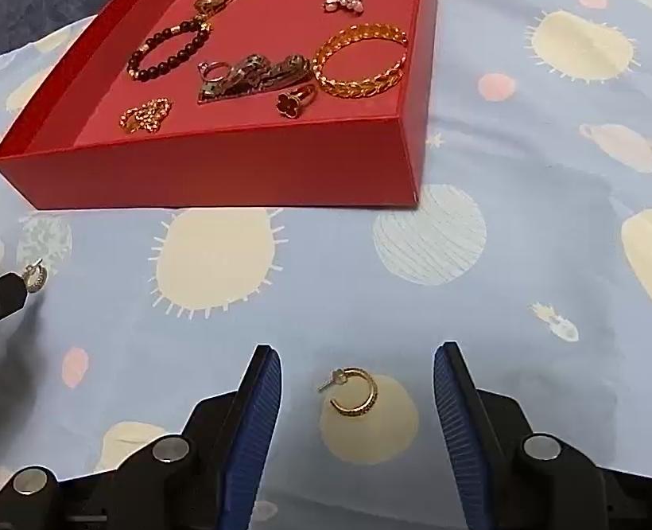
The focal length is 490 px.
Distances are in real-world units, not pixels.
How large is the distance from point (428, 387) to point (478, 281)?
4.5 cm

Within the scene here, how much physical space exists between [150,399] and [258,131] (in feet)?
0.38

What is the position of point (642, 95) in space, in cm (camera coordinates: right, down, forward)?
(16.2, -8.5, 20.1)

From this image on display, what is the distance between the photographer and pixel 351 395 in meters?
0.17

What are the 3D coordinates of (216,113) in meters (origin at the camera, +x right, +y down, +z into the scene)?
(-0.064, -0.087, 0.269)

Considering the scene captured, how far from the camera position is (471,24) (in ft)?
0.85

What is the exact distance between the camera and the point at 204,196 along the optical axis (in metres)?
0.22

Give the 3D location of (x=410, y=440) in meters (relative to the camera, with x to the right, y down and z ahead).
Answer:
(0.028, 0.059, 0.156)

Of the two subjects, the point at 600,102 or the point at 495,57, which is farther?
the point at 495,57

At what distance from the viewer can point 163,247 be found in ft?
0.74

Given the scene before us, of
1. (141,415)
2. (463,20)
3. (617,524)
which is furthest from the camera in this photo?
(463,20)

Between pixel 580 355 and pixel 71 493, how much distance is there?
0.513 feet

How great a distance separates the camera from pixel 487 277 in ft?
0.58

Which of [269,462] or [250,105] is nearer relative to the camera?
[269,462]

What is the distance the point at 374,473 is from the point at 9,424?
17.8cm

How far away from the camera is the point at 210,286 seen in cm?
20.8

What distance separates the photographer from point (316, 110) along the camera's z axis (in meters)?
0.24

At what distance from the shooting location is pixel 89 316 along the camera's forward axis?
21.8cm

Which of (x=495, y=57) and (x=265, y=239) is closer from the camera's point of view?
(x=265, y=239)

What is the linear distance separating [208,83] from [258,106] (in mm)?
43

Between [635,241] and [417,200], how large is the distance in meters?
0.09

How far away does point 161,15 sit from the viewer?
0.36 m

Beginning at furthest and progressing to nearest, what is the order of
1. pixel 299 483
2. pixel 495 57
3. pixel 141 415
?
pixel 495 57 → pixel 141 415 → pixel 299 483
